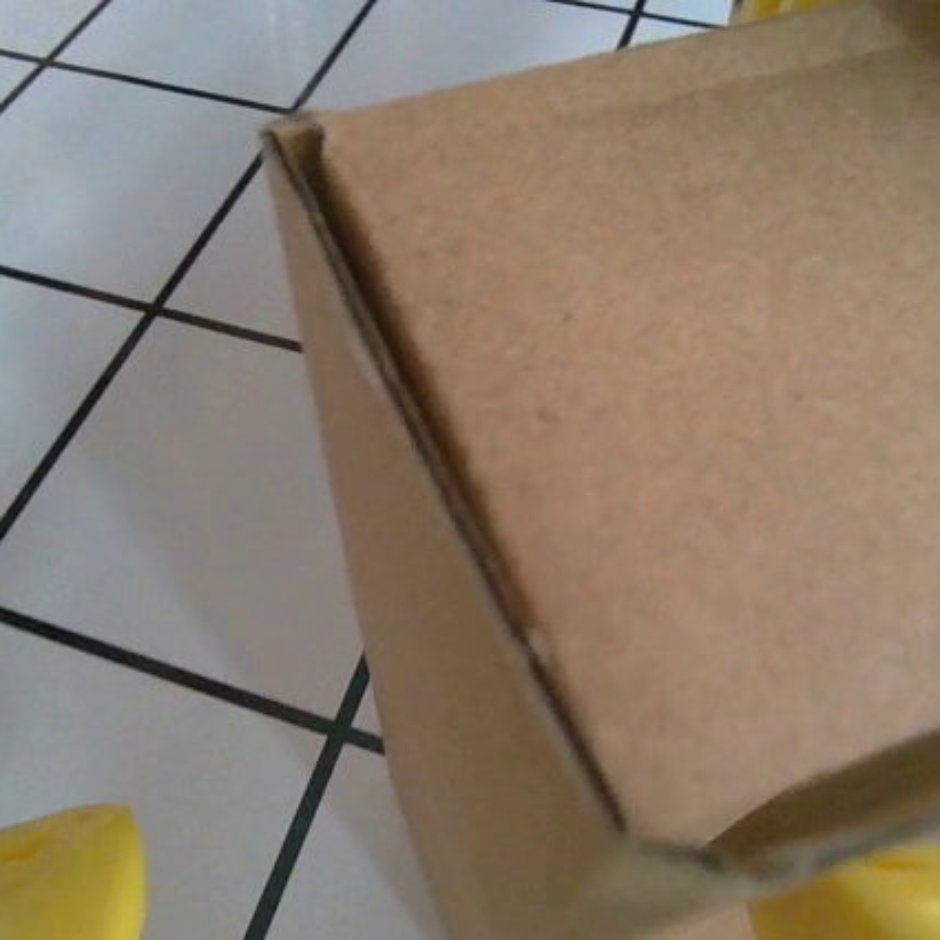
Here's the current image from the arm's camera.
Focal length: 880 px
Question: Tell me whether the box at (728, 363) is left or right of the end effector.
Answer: Right

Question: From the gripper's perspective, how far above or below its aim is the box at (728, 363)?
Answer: Up: 2.3 inches

